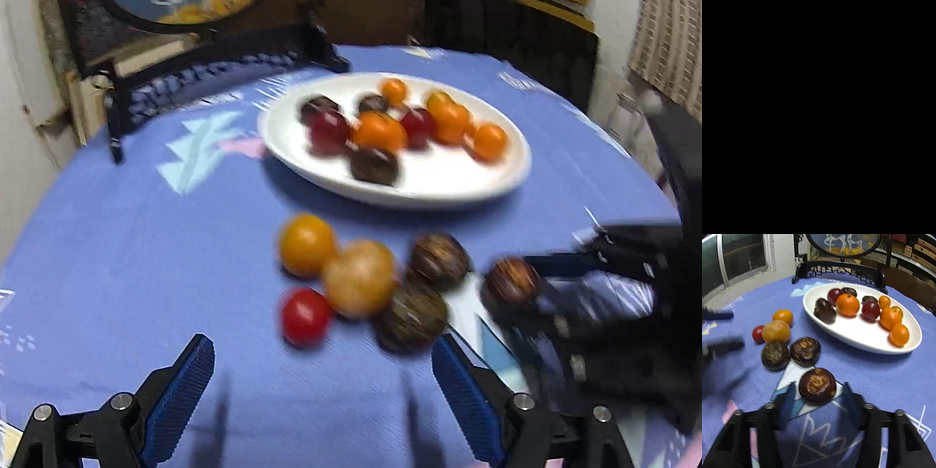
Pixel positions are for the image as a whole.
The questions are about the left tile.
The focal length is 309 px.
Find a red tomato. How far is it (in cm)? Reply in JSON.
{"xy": [304, 316], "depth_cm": 15.0}
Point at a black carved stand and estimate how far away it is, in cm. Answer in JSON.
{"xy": [213, 51], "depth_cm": 36.7}
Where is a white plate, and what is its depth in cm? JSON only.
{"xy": [426, 182], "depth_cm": 23.8}
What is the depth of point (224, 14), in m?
0.333
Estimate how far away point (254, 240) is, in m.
0.215
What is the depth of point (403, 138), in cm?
23.6
